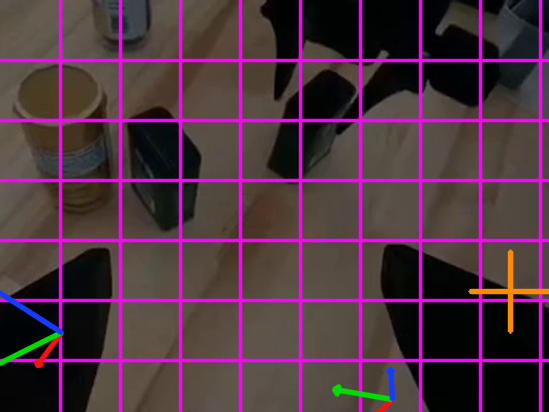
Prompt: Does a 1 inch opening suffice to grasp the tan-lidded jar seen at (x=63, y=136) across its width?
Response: no

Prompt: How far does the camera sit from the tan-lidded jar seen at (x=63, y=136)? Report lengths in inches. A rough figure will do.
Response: 13 inches

